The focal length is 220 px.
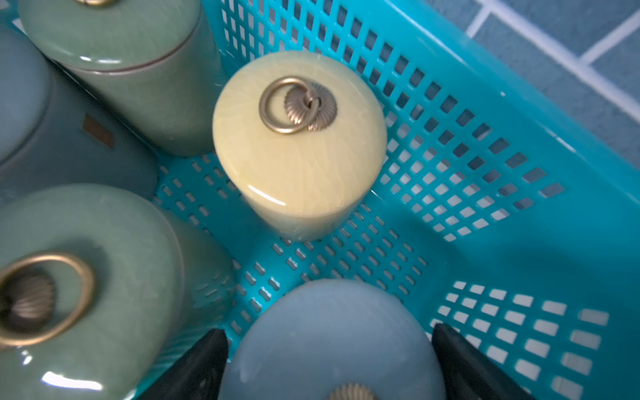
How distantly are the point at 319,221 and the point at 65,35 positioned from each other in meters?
0.14

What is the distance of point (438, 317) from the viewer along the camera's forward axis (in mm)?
165

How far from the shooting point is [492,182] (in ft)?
0.42

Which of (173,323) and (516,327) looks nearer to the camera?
(173,323)

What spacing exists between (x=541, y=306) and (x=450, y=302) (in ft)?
0.18

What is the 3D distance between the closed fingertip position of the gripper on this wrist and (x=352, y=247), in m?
0.09

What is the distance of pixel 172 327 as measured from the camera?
83 mm

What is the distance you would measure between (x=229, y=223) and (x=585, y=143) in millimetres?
210

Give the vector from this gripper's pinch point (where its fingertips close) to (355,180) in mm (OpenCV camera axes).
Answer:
(14, -62, 6)

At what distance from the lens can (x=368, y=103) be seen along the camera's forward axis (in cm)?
11.2

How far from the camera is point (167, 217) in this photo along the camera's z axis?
0.10 meters

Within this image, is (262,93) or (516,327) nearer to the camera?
(262,93)

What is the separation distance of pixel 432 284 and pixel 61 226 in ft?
0.71

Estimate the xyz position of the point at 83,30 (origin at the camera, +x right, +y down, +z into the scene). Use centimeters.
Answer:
(-10.8, -7.4, 10.1)

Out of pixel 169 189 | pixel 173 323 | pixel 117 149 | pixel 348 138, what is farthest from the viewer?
pixel 169 189

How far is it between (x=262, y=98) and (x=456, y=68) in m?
0.09

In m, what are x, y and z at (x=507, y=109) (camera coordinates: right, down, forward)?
(0.087, -0.042, 0.105)

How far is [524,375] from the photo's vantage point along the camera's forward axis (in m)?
0.10

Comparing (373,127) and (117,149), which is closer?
(373,127)

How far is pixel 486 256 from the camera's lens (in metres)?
0.15

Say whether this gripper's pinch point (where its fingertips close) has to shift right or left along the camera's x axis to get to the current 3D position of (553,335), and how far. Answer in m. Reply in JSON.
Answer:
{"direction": "right", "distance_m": 0.109}

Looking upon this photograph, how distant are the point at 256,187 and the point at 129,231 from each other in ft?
0.16

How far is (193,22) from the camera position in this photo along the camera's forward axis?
11.8 cm

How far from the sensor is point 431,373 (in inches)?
2.94

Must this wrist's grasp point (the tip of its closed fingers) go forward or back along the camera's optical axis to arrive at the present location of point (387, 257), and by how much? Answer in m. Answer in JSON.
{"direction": "forward", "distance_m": 0.090}

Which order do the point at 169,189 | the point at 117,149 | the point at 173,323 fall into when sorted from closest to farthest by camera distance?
the point at 173,323
the point at 117,149
the point at 169,189

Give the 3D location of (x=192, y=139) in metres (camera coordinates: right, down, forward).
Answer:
(-0.096, -0.046, 0.165)
